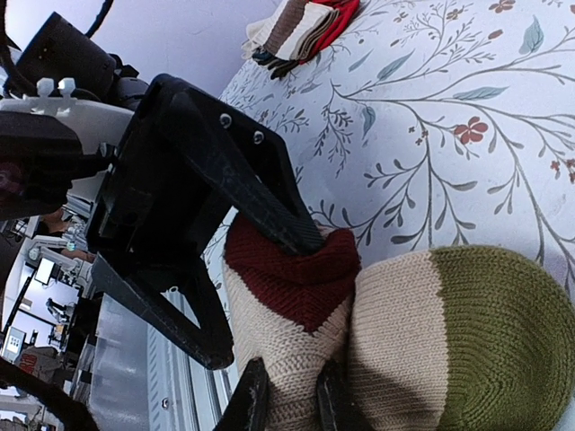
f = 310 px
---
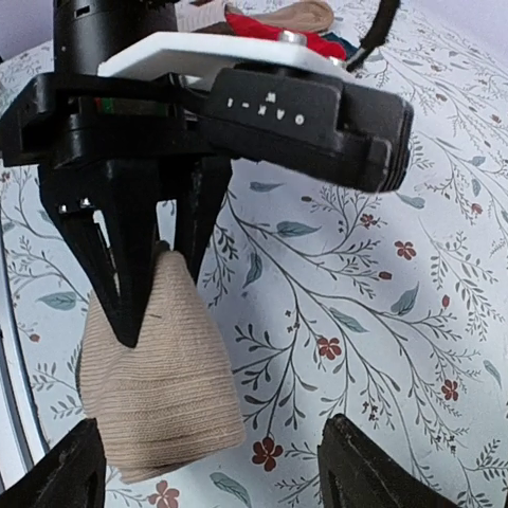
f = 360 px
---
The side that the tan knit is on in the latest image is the left.
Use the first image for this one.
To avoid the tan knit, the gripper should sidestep left.
